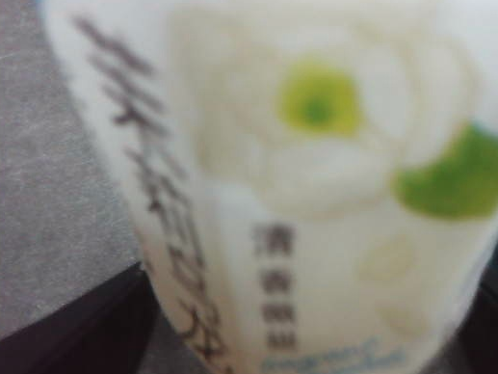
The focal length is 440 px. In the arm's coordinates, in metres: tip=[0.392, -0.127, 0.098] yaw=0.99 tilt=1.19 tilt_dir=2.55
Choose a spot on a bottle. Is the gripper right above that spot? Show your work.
Bottle: at (317, 168)
Where the gripper would land: (307, 279)
Offset right in the image: about 0.004 m
Offset up in the image: about 0.060 m
Image right, in the arm's axes = (cos(yaw), sin(yaw)) = (cos(0.99), sin(0.99)) = (0.549, 0.836)
Image up, in the arm's axes = (-sin(yaw), cos(yaw)) = (-0.836, 0.549)
Move = offset right * image right + offset up * image up = 0.004 * (0.549, 0.836) + 0.060 * (-0.836, 0.549) = (-0.048, 0.036) m
Target = tip + move = (0.392, -0.127) + (-0.048, 0.036) = (0.344, -0.091) m
Distance to move = sqrt((-0.048)^2 + 0.036^2) = 0.060 m
Lined up (within 0.02 m)? 0.060 >= 0.02, so no
